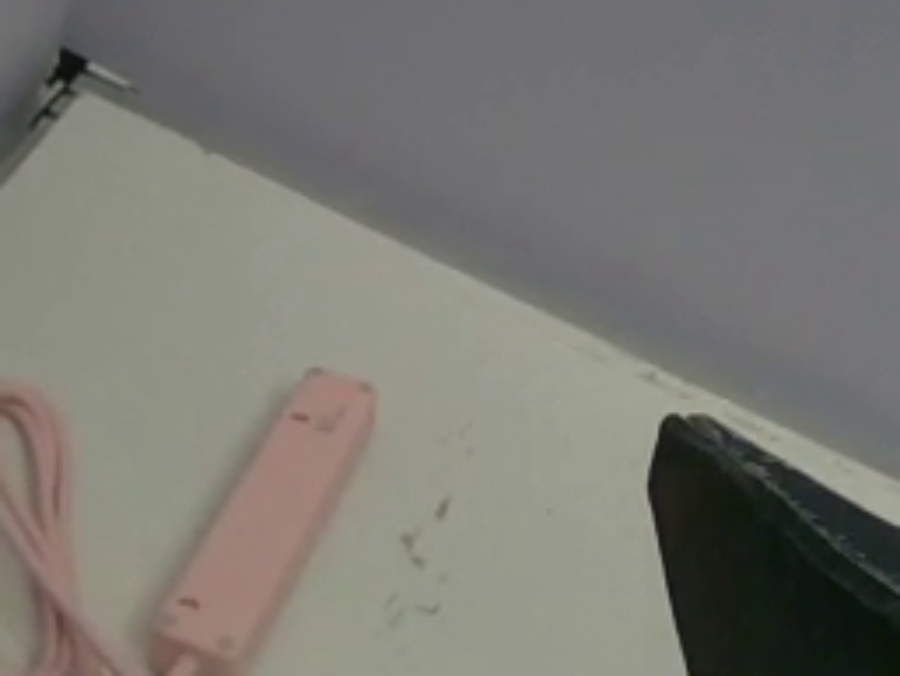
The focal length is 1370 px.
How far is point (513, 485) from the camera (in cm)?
78.0
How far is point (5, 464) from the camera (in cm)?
66.9
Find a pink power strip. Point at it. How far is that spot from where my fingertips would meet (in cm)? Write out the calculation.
Where the fingertips would meet: pixel (255, 440), depth ≈ 14.8 cm
Pink power strip: pixel (218, 614), depth ≈ 61.2 cm
Forward = object depth − fingertip depth = 61.2 − 14.8 = 46.4 cm
Right of the fingertips ≈ -4.2 cm
Down from the fingertips ≈ 15.5 cm
Total distance = √(forward² + right² + down²) = √(46.4² + (-4.2)² + 15.5²) = 49.1 cm
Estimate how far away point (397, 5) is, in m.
0.861
